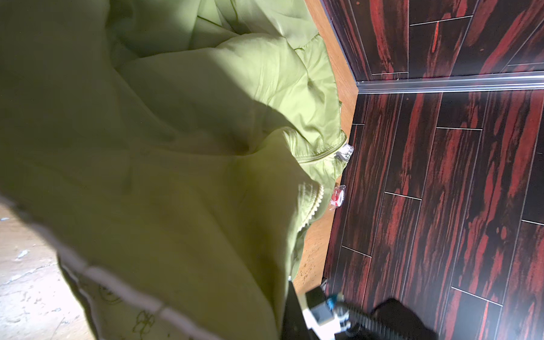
The spot at (460, 169) closer than the spot at (120, 5)?
no

The spot at (254, 36) closer than the spot at (70, 315)?
no

The spot at (352, 295) closer than the spot at (518, 58)?
no

